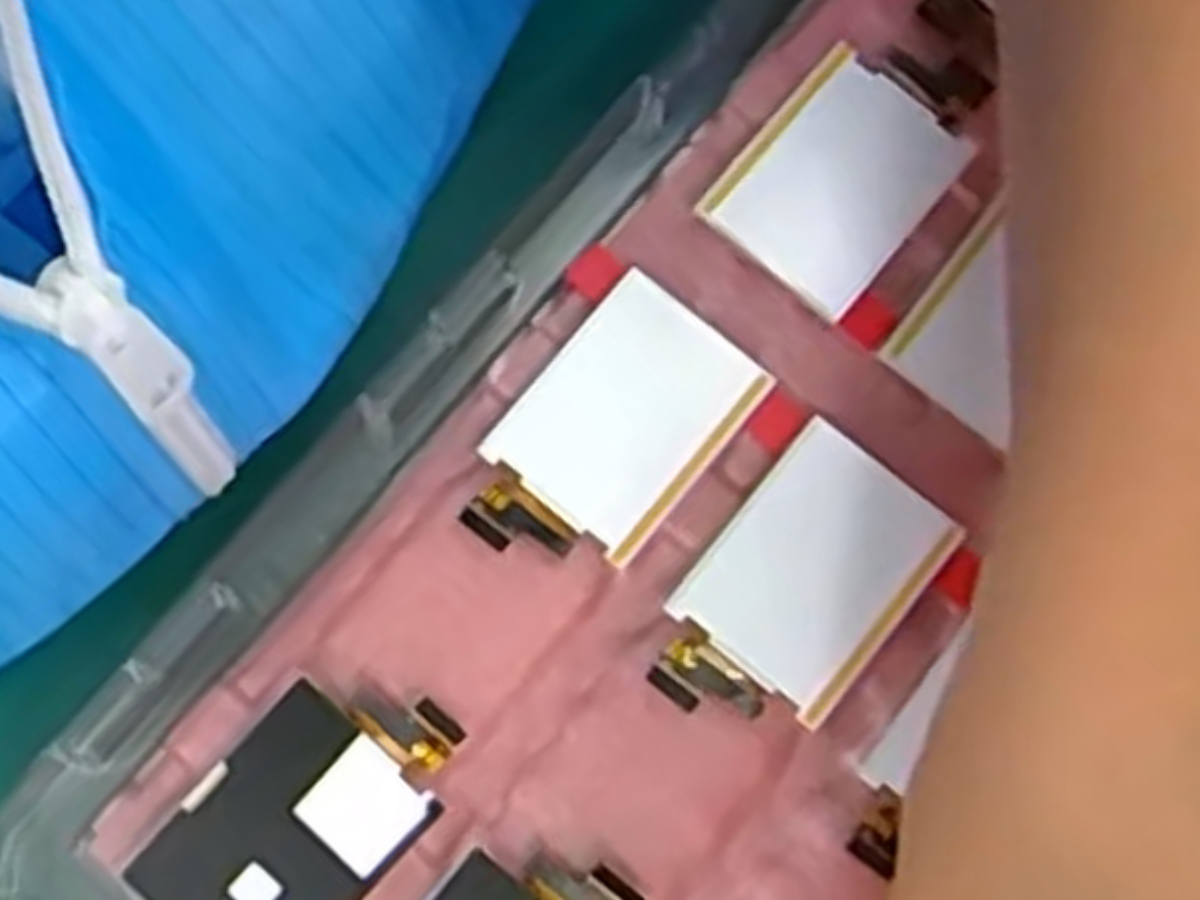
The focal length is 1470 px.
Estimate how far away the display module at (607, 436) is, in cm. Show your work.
Opposite edges: (705, 322), (548, 509)
Physical size ≈ 4.5 cm
Apparent size = √((705 - 548)² + (509 - 322)²) = 244 px
Distance = focal length · physical size / apparent size = 1470 · 4.5 / 244 = 27.1 cm
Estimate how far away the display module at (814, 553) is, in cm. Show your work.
Opposite edges: (892, 473), (737, 669)
Physical size ≈ 4.6 cm
Apparent size = √((892 - 737)² + (669 - 473)²) = 250 px
Distance = focal length · physical size / apparent size = 1470 · 4.6 / 250 = 27.0 cm
